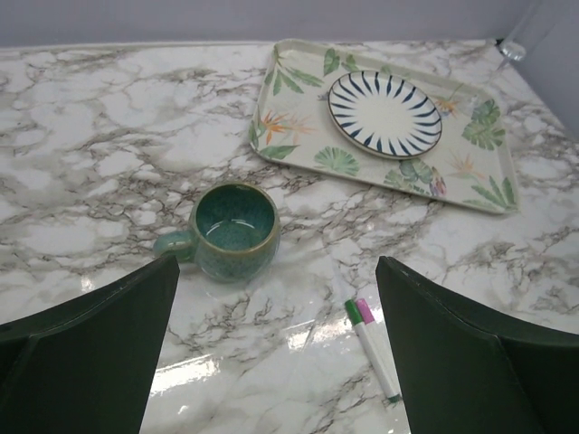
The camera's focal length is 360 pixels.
<question>If a robot sorting these two by position mixed up its rule and ordered them left-to-right instead of right-to-left, which comes first, the pink-purple cap seen at (363, 306) or the green glazed cup?</question>
<answer>the green glazed cup</answer>
<question>Is this statement false or true: the pink-purple cap seen at (363, 306) is not to the right of the green glazed cup?</question>
<answer>false</answer>
<question>If this picture were rotated 90 degrees clockwise, which of the pink-purple cap seen at (363, 306) or the green glazed cup would be further left?</question>
<answer>the pink-purple cap</answer>
